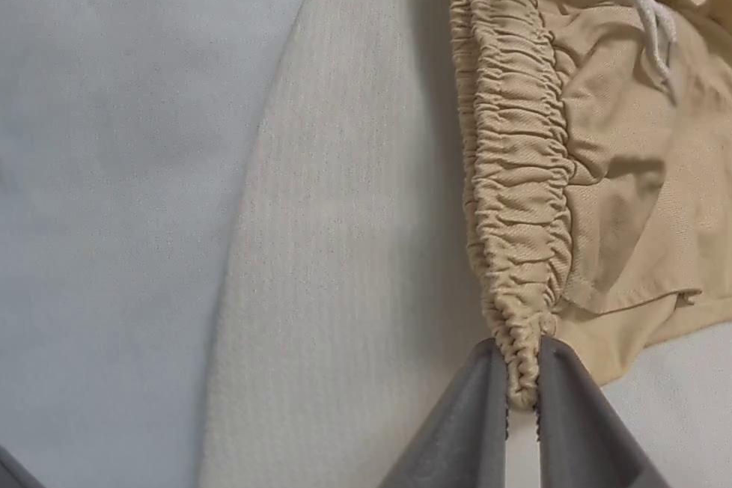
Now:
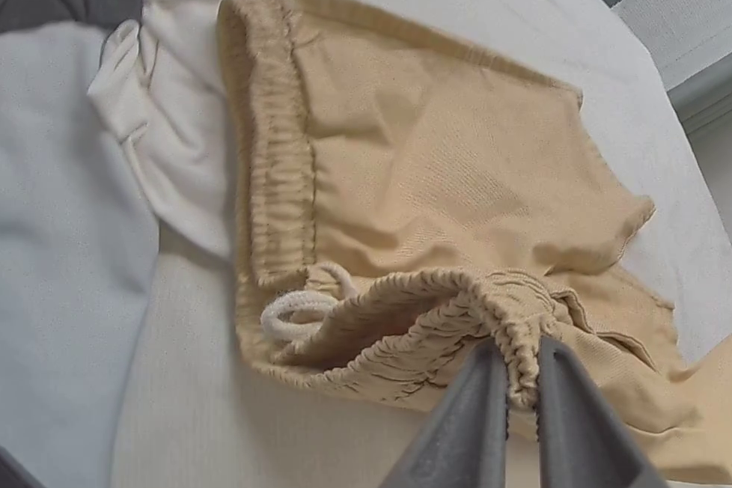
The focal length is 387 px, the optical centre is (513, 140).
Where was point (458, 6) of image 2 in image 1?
out of view
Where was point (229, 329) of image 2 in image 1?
[412, 6]
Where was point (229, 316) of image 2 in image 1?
out of view
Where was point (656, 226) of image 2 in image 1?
out of view
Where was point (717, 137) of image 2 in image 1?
out of view
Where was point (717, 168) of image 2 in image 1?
out of view
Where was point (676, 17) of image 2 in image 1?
out of view
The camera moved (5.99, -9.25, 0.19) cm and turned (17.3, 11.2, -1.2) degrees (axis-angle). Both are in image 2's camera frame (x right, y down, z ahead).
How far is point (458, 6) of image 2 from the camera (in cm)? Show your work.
Match in image 1: out of view, so can't triangulate
Depth ≈ 43.6 cm
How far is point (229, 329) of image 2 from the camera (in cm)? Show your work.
Match in image 1: (412, 6)
Lens distortion: too large to triangulate
Depth ≈ 13.6 cm
